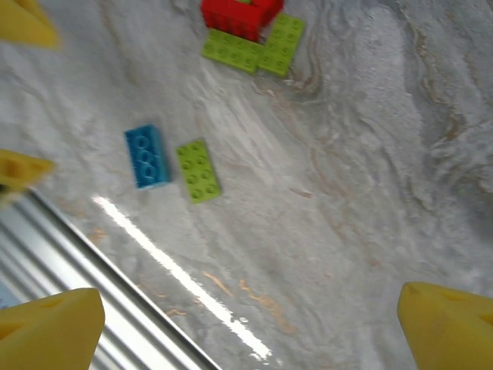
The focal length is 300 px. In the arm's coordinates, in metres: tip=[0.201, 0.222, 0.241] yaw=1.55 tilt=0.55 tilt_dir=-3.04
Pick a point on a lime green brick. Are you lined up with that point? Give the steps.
Lime green brick: pixel (194, 161)
Spot straight below the gripper: (265, 241)
Gap right in the picture ≈ -0.074 m
Gap up in the picture ≈ 0.086 m
Picture right, in the arm's axes = (cos(yaw), sin(yaw)) = (cos(1.55), sin(1.55)) = (0.021, 1.000)
Picture up, in the arm's axes = (-sin(yaw), cos(yaw)) = (-1.000, 0.021)
Move = gap right × picture right + gap up × picture up = -0.074 × (0.021, 1.000) + 0.086 × (-1.000, 0.021) = (-0.088, -0.072) m
Goal = tip + move = (0.201, 0.222) + (-0.088, -0.072) = (0.113, 0.150) m
Distance to move = √((-0.088)² + (-0.072)²) = 0.114 m
Lined up (within 0.02 m)? 0.114 ≥ 0.02, so no
